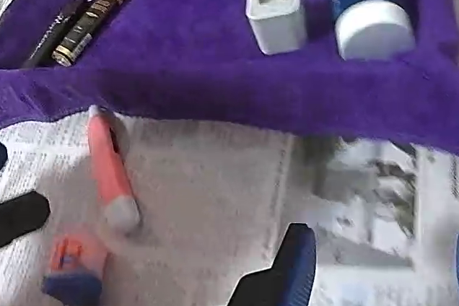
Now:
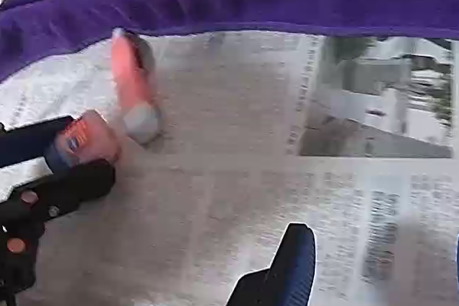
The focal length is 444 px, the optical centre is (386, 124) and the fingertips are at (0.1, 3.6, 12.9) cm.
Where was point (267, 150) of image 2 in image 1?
[244, 250]
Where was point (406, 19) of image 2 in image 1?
[373, 129]
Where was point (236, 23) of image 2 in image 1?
[209, 115]
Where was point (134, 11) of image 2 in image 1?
[109, 95]
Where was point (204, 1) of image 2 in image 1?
[177, 100]
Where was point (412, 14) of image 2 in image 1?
[379, 125]
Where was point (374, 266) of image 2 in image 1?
out of view
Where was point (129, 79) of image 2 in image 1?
[107, 166]
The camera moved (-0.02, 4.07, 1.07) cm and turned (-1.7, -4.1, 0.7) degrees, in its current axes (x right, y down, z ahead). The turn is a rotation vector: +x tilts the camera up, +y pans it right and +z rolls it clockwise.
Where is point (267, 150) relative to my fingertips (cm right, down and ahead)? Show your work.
In image 1: (244, 250)
Lens distortion: too large to triangulate
Estimated depth: about 17.5 cm
Right of the camera = (x - centre x) * depth / focal length = (267 - 386) * 17.5 / 444 = -4.7 cm
Down from the camera = (y - centre y) * depth / focal length = (150 - 124) * 17.5 / 444 = 1.0 cm
Offset = (right, down, depth) - fingertips = (-4.7, 1.0, 17.5) - (0.1, 3.6, 12.9) = (-4.8, -2.6, 4.6) cm
Between the fingers? no
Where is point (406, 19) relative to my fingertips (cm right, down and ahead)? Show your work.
In image 1: (373, 129)
Lens distortion: small
Corrected for the turn = (373, 129) rotated by (1.7, 4.1, -0.7) degrees = (405, 116)
Parallax in y = 116 - 19 = 97 px
Pixels from centre = 116 - 124 = -8 px
Depth = (focal length * move down - pixels from centre * move ahead) / parallax = (444 * 4.07 - (-8) * 1.07) / 97 = (1807.08 - (-8.56)) / 97 = 1815.64 / 97 = 18.7 cm
Right of the camera = (x - centre x) * depth / focal length = (406 - 386) * 18.7 / 444 = 0.8 cm
Down from the camera = (y - centre y) * depth / focal length = (19 - 124) * 18.7 / 444 = -4.4 cm
Offset = (right, down, depth) - fingertips = (0.8, -4.4, 18.7) - (0.1, 3.6, 12.9) = (0.7, -8.0, 5.8) cm
Between the fingers? no
